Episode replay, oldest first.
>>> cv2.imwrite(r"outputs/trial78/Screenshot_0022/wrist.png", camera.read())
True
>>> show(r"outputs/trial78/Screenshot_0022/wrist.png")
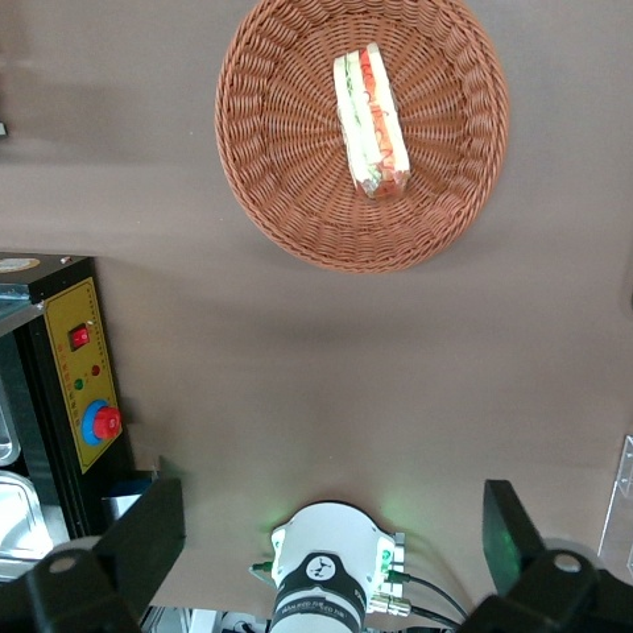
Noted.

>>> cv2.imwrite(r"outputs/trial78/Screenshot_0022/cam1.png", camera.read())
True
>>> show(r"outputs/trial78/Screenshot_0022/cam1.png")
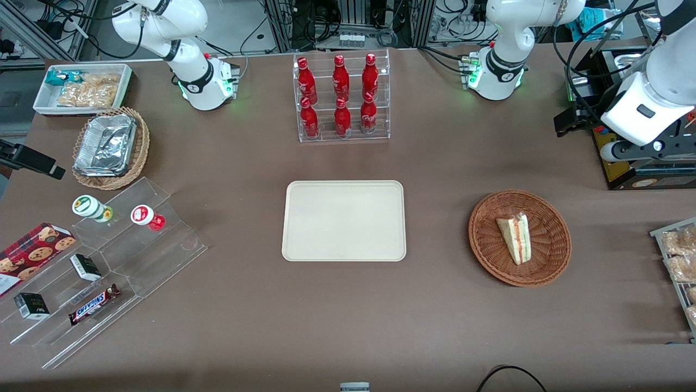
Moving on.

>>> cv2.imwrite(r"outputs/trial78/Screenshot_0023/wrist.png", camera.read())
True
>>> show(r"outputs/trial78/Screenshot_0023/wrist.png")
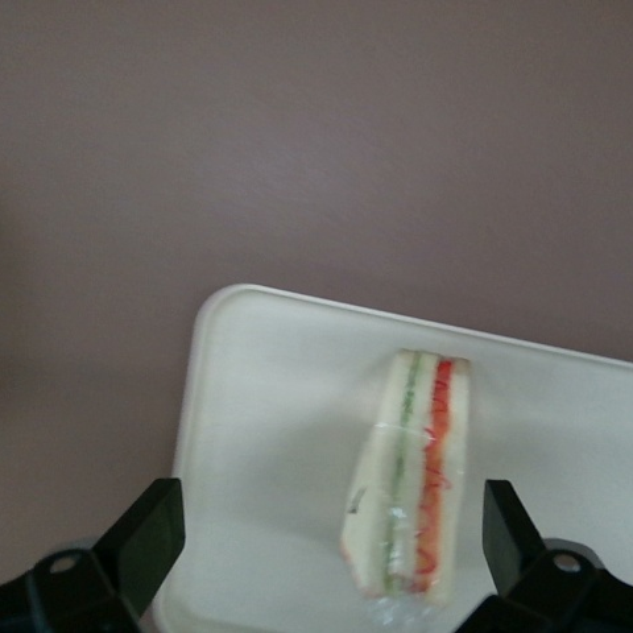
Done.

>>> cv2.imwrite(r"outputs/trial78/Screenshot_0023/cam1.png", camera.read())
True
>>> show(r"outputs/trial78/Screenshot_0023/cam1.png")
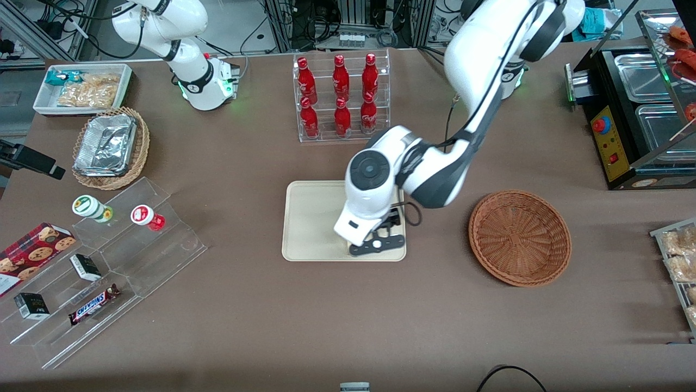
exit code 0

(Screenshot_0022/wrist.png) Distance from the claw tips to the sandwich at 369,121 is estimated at 386 mm.
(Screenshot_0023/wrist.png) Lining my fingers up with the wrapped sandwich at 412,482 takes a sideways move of 33 mm right.
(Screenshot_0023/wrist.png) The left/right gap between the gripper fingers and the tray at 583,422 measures 152 mm right.
